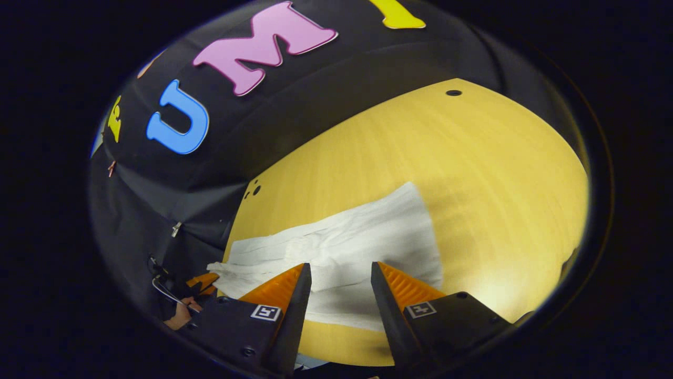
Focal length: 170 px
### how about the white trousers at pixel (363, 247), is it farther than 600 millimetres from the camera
no

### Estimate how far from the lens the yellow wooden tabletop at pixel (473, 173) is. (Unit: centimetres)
approximately 21.7 centimetres

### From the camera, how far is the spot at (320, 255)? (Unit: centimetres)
approximately 28.6 centimetres

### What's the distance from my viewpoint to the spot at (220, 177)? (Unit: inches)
approximately 25.3 inches

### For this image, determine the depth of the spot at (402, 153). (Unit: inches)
approximately 13.6 inches

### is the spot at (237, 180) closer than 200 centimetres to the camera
yes

